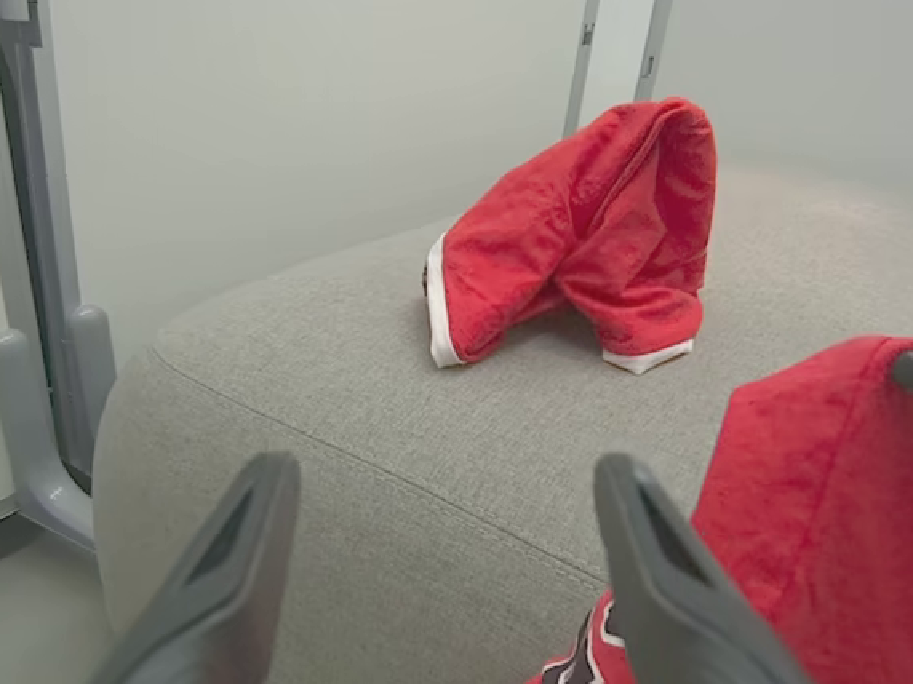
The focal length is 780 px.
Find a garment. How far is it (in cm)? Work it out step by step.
Pixel: (581, 235)
Opposite edges: (449, 229), (707, 238)
Size in pixels = √((707 − 449)² + (238 − 229)²) = 258 px
Actual size ≈ 15.1 cm
Distance from the camera = focal length × actual size / size in pixels = 780 × 15.1 / 258 = 45.7 cm
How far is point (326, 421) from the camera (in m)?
0.415
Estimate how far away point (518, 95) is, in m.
1.284
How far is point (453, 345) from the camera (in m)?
0.427
